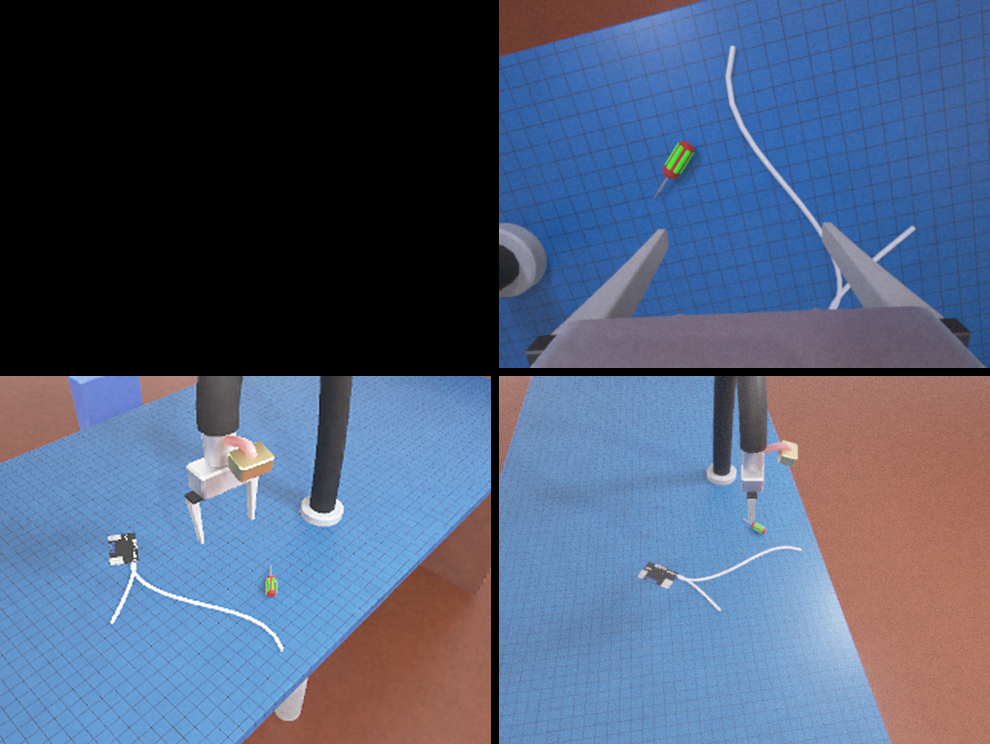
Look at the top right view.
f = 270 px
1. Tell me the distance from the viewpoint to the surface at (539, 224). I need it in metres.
0.327 metres
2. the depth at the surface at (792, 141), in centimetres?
29.9 centimetres
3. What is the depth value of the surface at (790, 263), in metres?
0.329 metres
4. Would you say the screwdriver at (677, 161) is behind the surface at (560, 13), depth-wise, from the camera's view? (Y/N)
N
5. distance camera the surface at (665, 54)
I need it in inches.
11.2 inches
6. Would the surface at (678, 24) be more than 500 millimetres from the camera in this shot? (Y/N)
N
